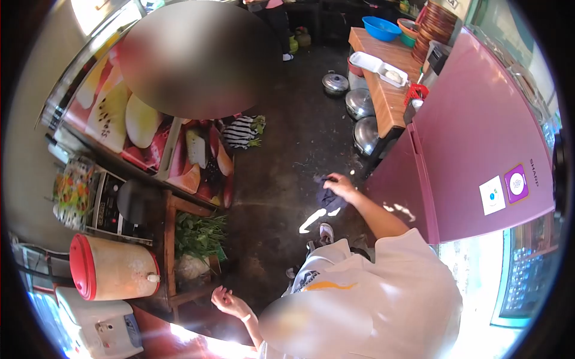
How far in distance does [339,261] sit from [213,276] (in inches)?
43.13

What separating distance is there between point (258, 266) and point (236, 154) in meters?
0.98

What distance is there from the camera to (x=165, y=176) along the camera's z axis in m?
0.71

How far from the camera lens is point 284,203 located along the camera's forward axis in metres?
1.49

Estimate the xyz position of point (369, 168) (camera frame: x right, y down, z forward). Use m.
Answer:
(0.642, -0.049, 1.314)

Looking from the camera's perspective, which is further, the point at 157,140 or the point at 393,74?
the point at 393,74

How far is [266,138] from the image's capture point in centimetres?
171.3

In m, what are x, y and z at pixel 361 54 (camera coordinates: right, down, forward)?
(0.495, -0.785, 0.941)

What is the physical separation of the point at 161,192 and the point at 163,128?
11.32 inches

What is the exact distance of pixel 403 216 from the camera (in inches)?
56.41

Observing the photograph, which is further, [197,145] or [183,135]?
[197,145]

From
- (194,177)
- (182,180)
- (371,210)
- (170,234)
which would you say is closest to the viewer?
(371,210)

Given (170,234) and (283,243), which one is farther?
(283,243)

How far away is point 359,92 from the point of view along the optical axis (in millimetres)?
1589

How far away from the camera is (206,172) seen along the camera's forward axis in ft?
3.56

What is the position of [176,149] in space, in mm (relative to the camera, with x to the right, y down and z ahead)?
(-535, -126, 785)

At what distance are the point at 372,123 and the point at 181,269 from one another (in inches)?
70.91

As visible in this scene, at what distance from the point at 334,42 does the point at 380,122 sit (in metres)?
2.02

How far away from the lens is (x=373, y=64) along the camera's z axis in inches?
34.54

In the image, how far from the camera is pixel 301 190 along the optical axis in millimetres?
1525

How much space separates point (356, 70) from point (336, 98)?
15.86 inches

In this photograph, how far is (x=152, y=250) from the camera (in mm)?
607

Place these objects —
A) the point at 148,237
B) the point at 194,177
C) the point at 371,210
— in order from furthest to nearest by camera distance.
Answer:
the point at 194,177, the point at 148,237, the point at 371,210
